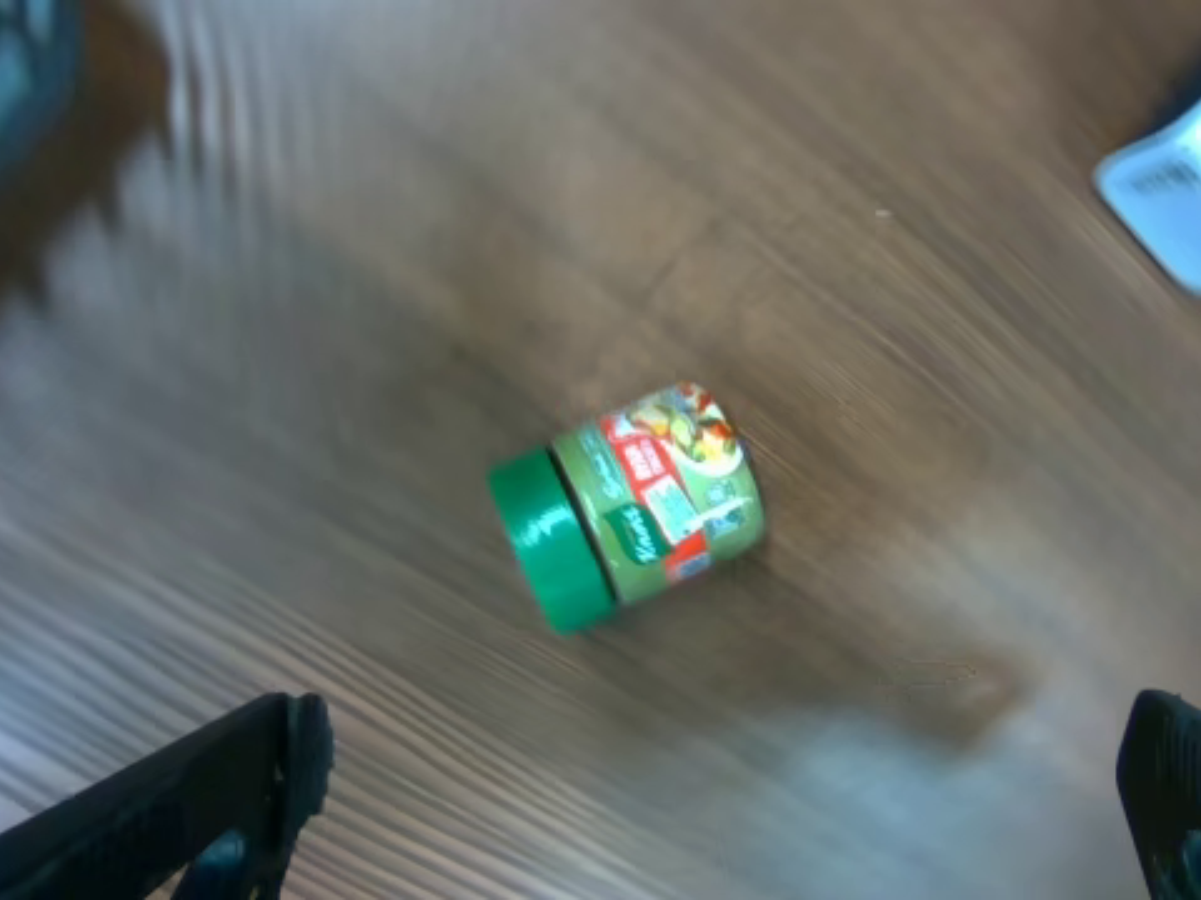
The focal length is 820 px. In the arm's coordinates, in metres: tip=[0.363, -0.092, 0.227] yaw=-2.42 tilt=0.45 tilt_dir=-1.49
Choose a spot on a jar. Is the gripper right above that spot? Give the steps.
Jar: pixel (629, 503)
Where the gripper would land: (563, 504)
Error right in the picture ≈ 0.021 m
Error up in the picture ≈ 0.001 m
Picture right, in the arm's axes = (cos(yaw), sin(yaw)) = (cos(-2.42), sin(-2.42)) = (-0.751, -0.661)
Picture up, in the arm's axes = (-sin(yaw), cos(yaw)) = (0.661, -0.751)
Move = error right · picture right + error up · picture up = 0.021 · (-0.751, -0.661) + 0.001 · (0.661, -0.751) = (-0.015, -0.015) m
New position = tip + move = (0.363, -0.092) + (-0.015, -0.015) = (0.348, -0.107) m
Length of the move = √((-0.015)² + (-0.015)²) = 0.021 m
Lined up (within 0.02 m)? 0.021 ≥ 0.02, so no
